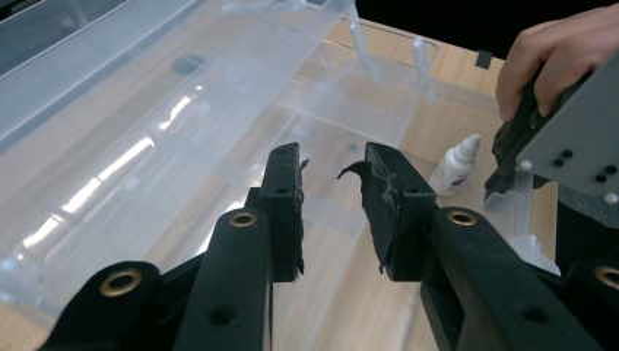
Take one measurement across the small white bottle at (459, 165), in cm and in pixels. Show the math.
Physical span ~ 2.9 cm
Opposite edges: (444, 155), (469, 172)
Span in the image = sqrt((469 - 444)**2 + (172 - 155)**2) = 30 px
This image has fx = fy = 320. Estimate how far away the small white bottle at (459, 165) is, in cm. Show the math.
Depth = focal length * physical span / span in the image = 320 * 2.9 / 30 = 30.9 cm
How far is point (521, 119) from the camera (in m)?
0.225
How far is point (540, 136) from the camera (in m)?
0.175
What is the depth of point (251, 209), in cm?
7.9
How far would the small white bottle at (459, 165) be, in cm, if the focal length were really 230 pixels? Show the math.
Depth = focal length * physical span / span in the image = 230 * 2.9 / 30 = 22.2 cm
